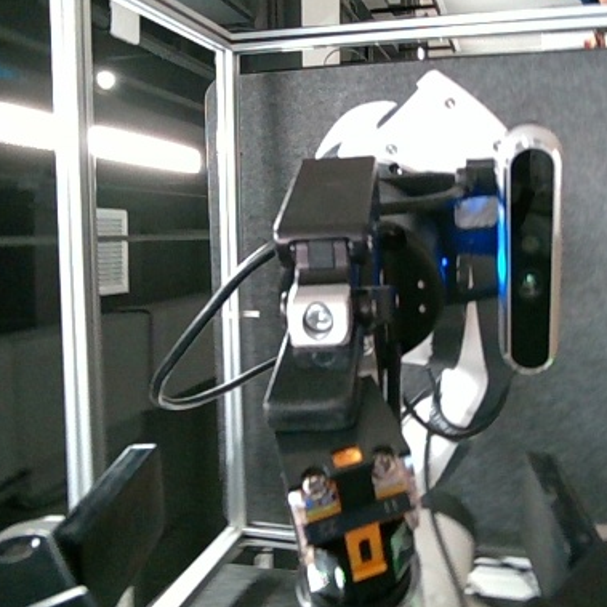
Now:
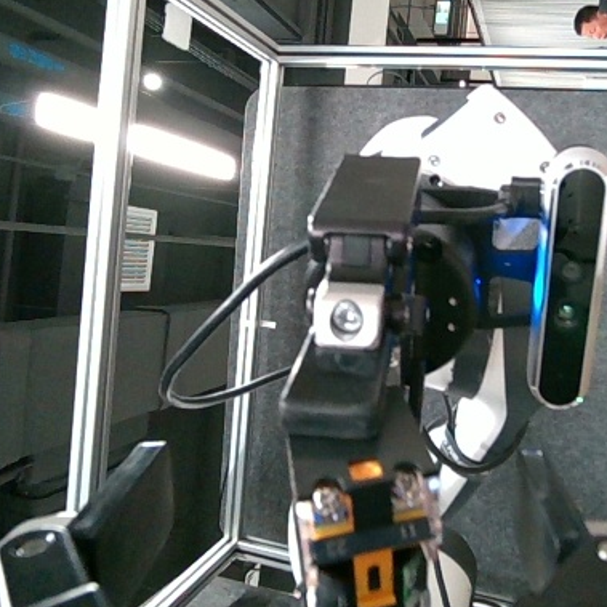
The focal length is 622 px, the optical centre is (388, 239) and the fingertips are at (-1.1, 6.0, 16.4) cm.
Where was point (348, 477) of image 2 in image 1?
[331, 465]
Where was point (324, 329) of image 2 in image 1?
[298, 331]
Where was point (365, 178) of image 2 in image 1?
[324, 182]
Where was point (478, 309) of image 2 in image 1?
[445, 289]
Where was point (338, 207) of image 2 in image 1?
[300, 214]
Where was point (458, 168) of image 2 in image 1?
[416, 155]
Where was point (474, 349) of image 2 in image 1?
[450, 322]
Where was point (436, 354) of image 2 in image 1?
[409, 336]
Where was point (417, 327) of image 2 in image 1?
[387, 316]
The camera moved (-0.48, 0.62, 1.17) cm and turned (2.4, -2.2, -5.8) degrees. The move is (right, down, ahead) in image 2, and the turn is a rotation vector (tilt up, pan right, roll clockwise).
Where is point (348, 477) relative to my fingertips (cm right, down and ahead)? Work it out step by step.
Same point in image 1: (331, 465)
Lens distortion: small
With the camera's turn undone = (331, 465) rotated by (-2.4, 2.2, 5.8) degrees = (330, 488)
Parallax in x = 330 − 348 = -18 px
Pixels from centre = 330 − 388 = -58 px
Depth = (focal length × move right − pixels from centre × move ahead) ÷ parallax = (622 × (-0.48) − (-58) × 1.17) ÷ (-18) = (-298.56 − (-67.86)) ÷ (-18) = -230.7 ÷ (-18) = 12.8 cm
Right of the camera = (x − centre x) × depth ÷ focal length = (348 − 388) × 12.8 ÷ 622 = -0.8 cm
Down from the camera = (y − centre y) × depth ÷ focal length = (477 − 239) × 12.8 ÷ 622 = 4.9 cm
From the fingertips = (right, down, depth) − fingertips = (-0.8, 4.9, 12.8) − (-1.1, 6.0, 16.4) = (0.3, -1.1, -3.6) cm
Would closing now pinch that exact spot? maybe
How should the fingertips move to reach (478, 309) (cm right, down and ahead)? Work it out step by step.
Same point in image 1: (445, 289)
Lens distortion: small
With the camera's turn undone = (445, 289) rotated by (-2.4, 2.2, 5.8) degrees = (463, 322)
Parallax in x = 463 − 478 = -15 px
Pixels from centre = 463 − 388 = 75 px
Depth = (focal length × move right − pixels from centre × move ahead) ÷ parallax = (622 × (-0.48) − 75 × 1.17) ÷ (-15) = (-298.56 − 87.75) ÷ (-15) = -386.31 ÷ (-15) = 25.8 cm
Right of the camera = (x − centre x) × depth ÷ focal length = (478 − 388) × 25.8 ÷ 622 = 3.7 cm
Down from the camera = (y − centre y) × depth ÷ focal length = (309 − 239) × 25.8 ÷ 622 = 2.9 cm
From the fingertips = (right, down, depth) − fingertips = (3.7, 2.9, 25.8) − (-1.1, 6.0, 16.4) = (4.8, -3.1, 9.4) cm
Would closing now pinch that exact spot? no
